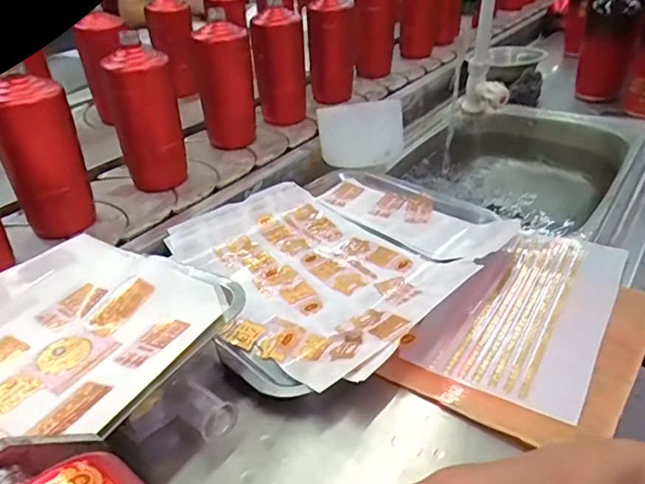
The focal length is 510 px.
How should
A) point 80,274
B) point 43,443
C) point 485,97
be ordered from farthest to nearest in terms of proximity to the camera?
point 485,97 > point 80,274 > point 43,443

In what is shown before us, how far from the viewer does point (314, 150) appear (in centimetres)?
76.3

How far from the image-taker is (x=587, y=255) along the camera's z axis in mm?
552

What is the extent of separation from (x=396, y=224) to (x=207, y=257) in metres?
0.23

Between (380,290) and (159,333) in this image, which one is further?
(380,290)

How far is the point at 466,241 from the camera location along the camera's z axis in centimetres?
55.9

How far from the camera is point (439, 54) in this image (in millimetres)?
1181

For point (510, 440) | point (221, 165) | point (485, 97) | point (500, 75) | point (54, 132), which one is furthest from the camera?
point (500, 75)

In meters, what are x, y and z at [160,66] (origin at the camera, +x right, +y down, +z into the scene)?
(-0.197, -0.214, 0.619)

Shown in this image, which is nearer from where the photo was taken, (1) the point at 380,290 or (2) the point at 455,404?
(2) the point at 455,404

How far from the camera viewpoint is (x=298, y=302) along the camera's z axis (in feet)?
1.65

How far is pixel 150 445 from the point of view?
41.6cm

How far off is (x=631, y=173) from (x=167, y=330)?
686 millimetres

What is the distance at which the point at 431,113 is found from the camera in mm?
995

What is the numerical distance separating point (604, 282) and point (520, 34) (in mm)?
1299

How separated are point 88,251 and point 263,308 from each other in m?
0.18

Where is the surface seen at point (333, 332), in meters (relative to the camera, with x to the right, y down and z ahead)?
(0.011, 0.084, 0.471)

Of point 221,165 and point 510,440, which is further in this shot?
point 221,165

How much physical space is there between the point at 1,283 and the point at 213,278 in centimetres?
19.9

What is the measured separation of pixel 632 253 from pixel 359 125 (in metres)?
0.37

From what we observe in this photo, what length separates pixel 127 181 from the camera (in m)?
0.70

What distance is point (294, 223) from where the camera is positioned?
2.064 ft

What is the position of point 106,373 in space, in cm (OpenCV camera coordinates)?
(-16.1, 9.8, 38.0)
